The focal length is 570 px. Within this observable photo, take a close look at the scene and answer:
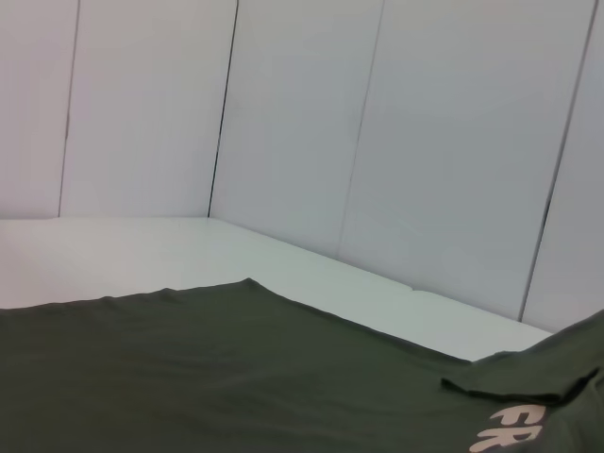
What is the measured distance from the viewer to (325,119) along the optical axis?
1.177 meters

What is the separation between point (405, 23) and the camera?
105.6cm

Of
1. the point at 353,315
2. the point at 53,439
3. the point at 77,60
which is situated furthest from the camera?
the point at 77,60

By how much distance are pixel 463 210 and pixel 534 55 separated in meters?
0.270

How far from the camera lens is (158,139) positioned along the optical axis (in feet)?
4.047

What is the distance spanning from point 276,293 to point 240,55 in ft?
2.189

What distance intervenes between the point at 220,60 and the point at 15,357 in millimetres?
925

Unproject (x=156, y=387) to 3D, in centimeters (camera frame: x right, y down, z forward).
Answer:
(-12.3, 13.9, 51.0)

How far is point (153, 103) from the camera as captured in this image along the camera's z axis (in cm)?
120.1

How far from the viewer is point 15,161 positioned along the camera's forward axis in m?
1.032

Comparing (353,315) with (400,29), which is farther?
(400,29)

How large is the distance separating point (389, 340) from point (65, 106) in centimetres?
74.1

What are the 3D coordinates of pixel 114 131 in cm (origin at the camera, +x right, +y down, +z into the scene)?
(-36.0, -19.6, 115.2)

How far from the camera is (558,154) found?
897 millimetres

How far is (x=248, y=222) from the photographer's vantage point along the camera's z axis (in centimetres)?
133.4

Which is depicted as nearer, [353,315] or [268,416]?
[268,416]

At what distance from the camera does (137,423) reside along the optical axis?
17.59 inches

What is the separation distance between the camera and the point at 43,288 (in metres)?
0.727

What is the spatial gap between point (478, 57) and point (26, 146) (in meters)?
0.801

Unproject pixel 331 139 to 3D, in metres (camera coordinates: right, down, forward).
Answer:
(0.074, -0.185, 1.169)

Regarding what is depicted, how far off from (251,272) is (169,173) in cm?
42.0

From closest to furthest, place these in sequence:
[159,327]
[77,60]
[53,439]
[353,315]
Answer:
[53,439] < [159,327] < [353,315] < [77,60]

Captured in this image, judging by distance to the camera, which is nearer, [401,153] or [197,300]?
[197,300]
